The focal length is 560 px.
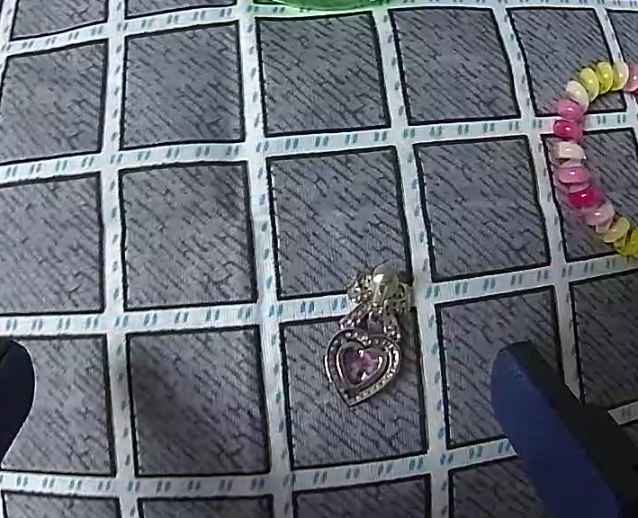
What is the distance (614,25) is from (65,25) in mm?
179

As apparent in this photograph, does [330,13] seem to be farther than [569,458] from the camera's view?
Yes

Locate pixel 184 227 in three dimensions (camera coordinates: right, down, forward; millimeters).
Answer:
(-34, -8, 138)

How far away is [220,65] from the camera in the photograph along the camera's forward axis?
0.477ft

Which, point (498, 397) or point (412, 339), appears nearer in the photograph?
point (498, 397)

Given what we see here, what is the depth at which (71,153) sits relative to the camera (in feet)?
0.455

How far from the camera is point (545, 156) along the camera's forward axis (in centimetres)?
14.7

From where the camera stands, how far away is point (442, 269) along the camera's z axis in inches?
5.52

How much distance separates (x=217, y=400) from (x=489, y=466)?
0.235ft

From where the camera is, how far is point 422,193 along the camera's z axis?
0.469 feet

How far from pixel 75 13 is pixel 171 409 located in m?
0.120

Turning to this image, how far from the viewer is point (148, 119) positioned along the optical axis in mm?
142

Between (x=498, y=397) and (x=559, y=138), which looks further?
(x=559, y=138)

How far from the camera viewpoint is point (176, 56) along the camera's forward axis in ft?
0.476

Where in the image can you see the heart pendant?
(368, 353)

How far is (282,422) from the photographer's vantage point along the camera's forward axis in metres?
0.132

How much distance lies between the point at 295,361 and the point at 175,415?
0.032 meters

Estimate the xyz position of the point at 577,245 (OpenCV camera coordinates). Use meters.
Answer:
(0.072, -0.002, 0.144)
